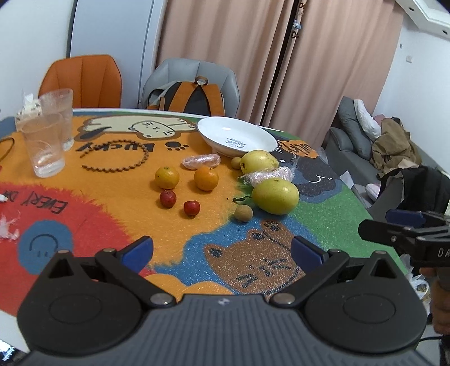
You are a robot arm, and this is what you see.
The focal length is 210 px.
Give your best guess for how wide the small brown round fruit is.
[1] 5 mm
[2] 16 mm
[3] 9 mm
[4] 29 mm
4
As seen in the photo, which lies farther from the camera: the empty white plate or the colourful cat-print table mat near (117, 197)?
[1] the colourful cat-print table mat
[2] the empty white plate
2
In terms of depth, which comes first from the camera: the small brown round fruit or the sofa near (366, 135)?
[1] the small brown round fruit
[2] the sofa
1
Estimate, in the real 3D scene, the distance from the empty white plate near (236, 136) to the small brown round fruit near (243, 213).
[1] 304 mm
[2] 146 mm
1
